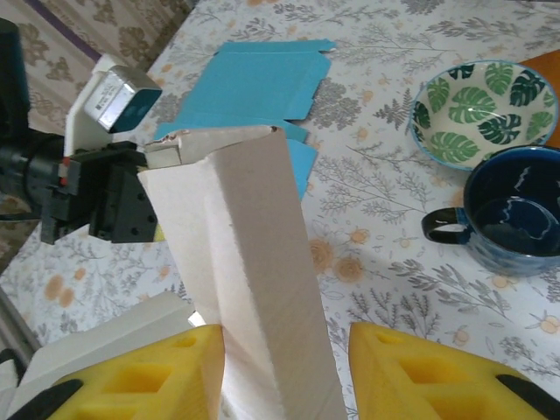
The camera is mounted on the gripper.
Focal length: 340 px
Camera-to-dark blue mug @ 516,214 range? Answer: I'd estimate 31.3 centimeters.
Give me the depth of the leaf-pattern bowl @ 472,114. Answer: It's about 36.5 centimeters away.
In terms of distance to the camera, which is greater: the point at 262,157 or the point at 385,172? Answer: The point at 385,172 is the more distant one.
How far is the point at 297,312 from me, looking through this camera? Answer: About 9.0 centimeters.
depth of the point at 190,355 Answer: I'd estimate 7.3 centimeters.
